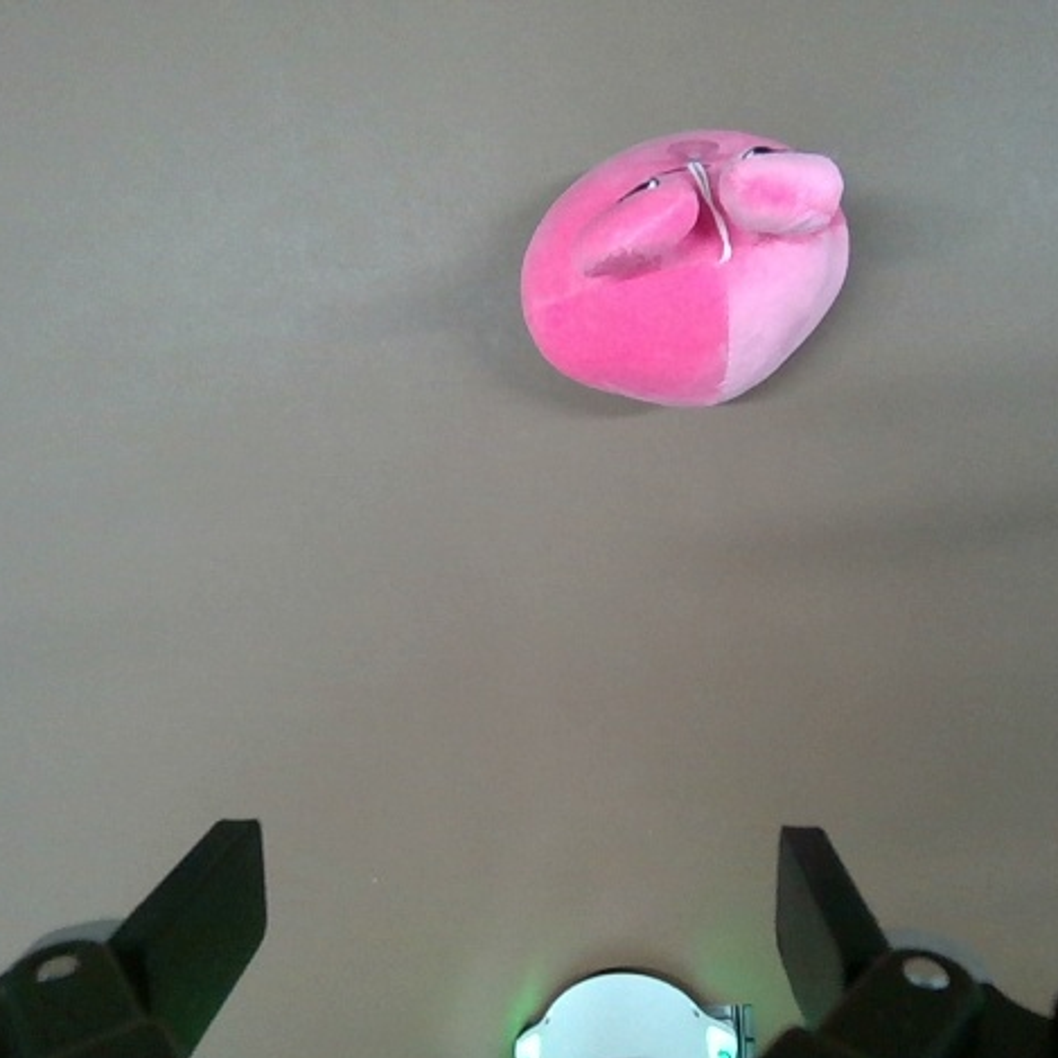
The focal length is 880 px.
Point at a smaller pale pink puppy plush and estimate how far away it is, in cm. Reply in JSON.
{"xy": [677, 271], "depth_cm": 41.4}
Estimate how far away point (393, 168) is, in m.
0.569
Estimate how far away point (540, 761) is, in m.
0.672
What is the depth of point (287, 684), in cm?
66.7
